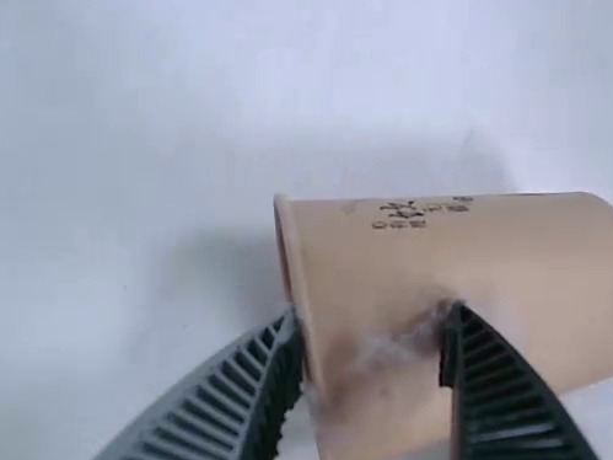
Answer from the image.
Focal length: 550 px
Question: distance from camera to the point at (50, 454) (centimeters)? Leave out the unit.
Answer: 17.1

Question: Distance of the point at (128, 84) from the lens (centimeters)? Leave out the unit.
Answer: 17.3

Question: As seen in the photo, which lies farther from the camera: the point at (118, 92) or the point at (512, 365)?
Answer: point at (118, 92)

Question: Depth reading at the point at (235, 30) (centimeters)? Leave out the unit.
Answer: 17.4

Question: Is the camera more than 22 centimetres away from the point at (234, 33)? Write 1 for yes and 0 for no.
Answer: 0

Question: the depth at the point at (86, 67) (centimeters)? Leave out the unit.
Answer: 17.4

